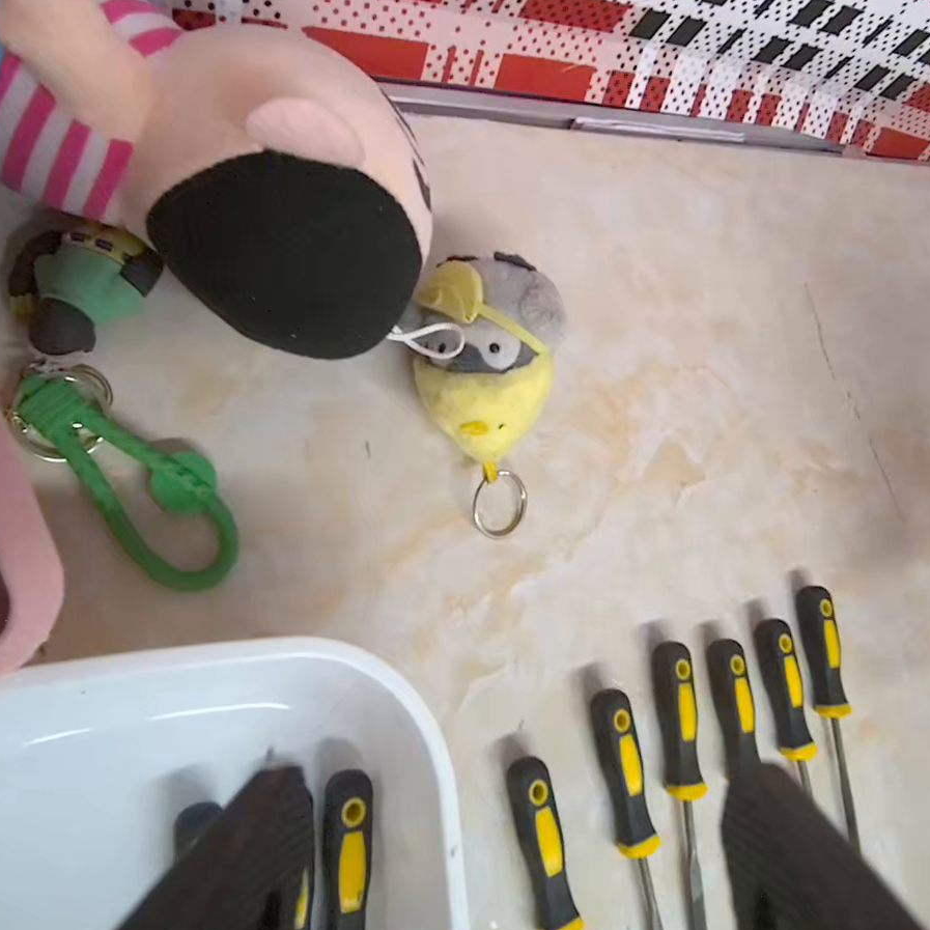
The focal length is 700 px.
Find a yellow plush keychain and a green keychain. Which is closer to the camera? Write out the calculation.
Yellow plush keychain: at (486, 320), depth ≈ 28.5 cm
Green keychain: at (51, 406), depth ≈ 24.1 cm
Comparison: 24.1 < 28.5
Answer: green keychain
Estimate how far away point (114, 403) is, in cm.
26.2
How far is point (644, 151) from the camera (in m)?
0.441
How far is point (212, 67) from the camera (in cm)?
21.3
